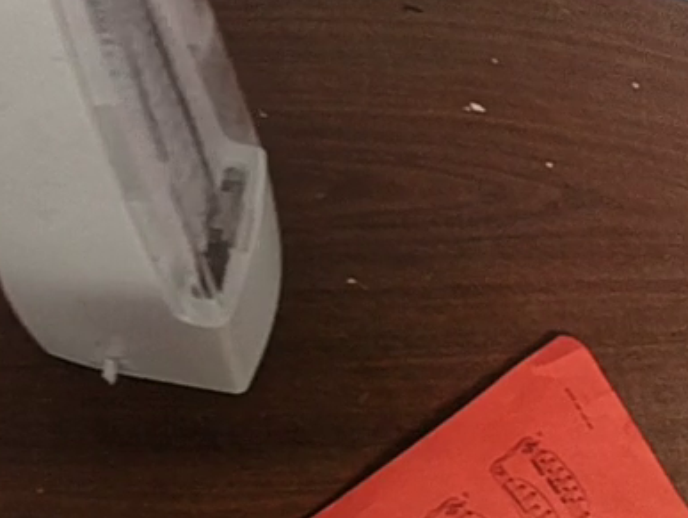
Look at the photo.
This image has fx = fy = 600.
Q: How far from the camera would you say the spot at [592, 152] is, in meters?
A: about 0.349 meters
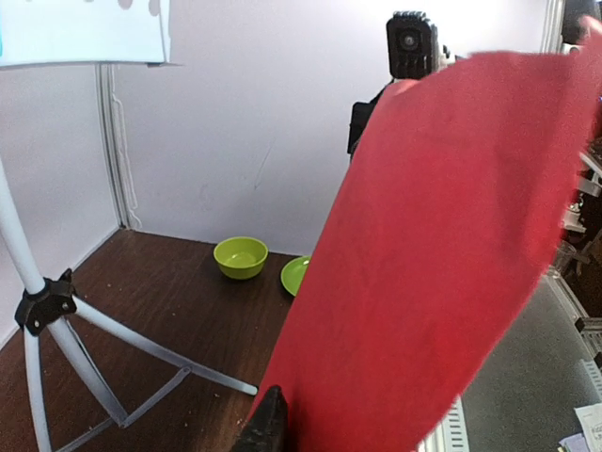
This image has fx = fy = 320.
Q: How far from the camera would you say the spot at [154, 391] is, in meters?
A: about 0.405 meters
